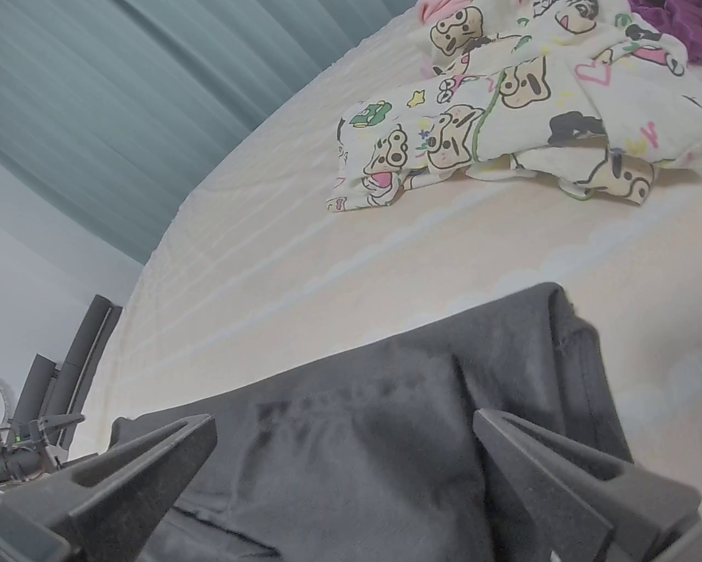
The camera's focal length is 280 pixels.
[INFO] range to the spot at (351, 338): 8 inches
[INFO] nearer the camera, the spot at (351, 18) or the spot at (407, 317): the spot at (407, 317)
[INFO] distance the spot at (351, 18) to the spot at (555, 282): 57 inches
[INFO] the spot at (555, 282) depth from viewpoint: 5 inches
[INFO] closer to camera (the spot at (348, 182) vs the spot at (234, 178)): the spot at (348, 182)
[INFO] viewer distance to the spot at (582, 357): 4 inches
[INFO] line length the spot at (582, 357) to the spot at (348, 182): 9 inches
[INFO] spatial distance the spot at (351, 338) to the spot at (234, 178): 28 inches
